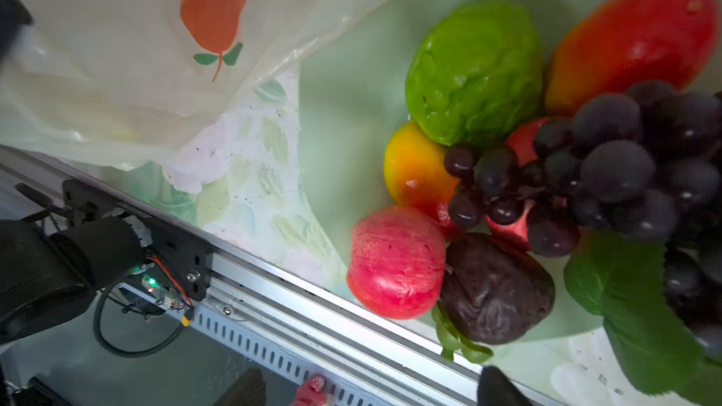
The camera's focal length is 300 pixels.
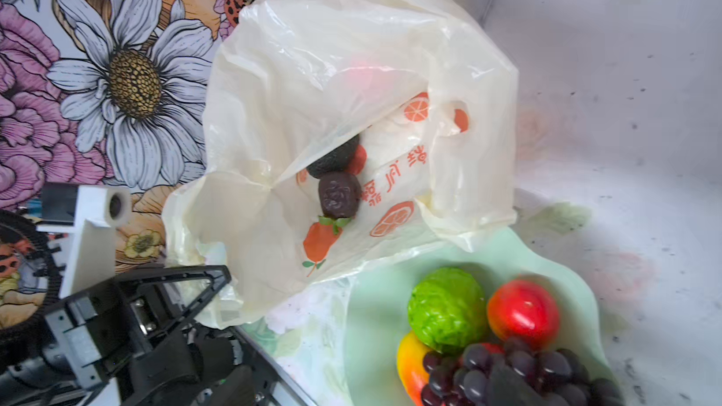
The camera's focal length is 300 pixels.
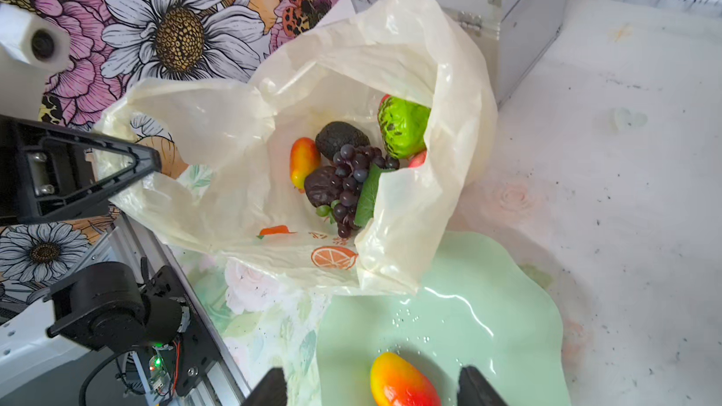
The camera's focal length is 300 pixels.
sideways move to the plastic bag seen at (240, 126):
left by 12.3 cm
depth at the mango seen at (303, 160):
43.4 cm
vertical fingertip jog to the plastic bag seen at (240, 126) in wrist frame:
up by 3.0 cm
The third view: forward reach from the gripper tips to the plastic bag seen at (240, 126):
23.0 cm
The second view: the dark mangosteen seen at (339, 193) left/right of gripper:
left
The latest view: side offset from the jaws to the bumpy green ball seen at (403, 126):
right by 4.0 cm
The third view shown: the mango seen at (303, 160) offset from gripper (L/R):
left by 9.4 cm
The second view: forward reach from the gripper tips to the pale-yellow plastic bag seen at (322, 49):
28.8 cm
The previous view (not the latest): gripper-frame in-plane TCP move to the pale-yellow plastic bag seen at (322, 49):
left by 4.6 cm, up by 9.2 cm
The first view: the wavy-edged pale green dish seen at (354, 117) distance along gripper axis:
13.3 cm
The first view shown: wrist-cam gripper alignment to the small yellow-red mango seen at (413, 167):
right by 2.8 cm, up by 3.0 cm
